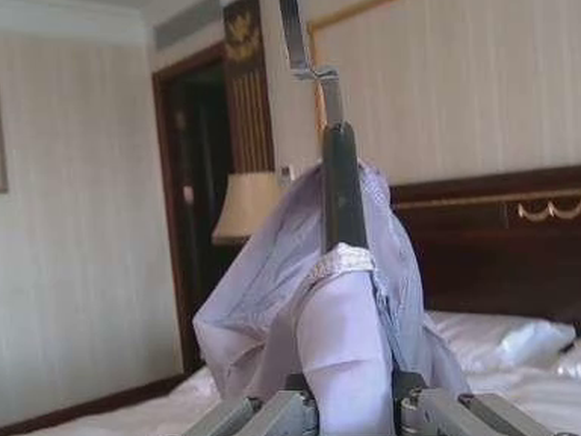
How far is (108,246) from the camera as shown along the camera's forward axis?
3.841 m

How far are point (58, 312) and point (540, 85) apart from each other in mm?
2937

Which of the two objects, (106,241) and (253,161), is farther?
(106,241)

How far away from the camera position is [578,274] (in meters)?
1.953

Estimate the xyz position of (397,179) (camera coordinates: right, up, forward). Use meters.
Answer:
(0.459, 0.163, 2.552)

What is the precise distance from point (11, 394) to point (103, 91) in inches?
75.20

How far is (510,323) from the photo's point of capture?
2005 mm

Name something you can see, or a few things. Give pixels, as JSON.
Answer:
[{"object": "clothes hanger", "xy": [341, 188]}]

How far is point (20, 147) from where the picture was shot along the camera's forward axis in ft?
11.583

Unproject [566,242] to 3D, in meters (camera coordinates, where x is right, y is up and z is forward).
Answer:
(0.936, -0.085, 1.974)

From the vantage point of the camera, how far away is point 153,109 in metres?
4.095

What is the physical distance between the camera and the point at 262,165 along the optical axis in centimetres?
323.8

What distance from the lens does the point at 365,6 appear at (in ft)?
8.574

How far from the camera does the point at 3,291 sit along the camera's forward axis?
3433mm

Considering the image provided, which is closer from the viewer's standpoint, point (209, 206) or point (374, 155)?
point (374, 155)

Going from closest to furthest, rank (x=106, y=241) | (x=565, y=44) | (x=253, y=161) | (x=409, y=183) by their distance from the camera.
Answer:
(x=565, y=44)
(x=409, y=183)
(x=253, y=161)
(x=106, y=241)

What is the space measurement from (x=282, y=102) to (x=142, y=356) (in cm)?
197.1

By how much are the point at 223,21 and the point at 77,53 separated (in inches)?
40.72
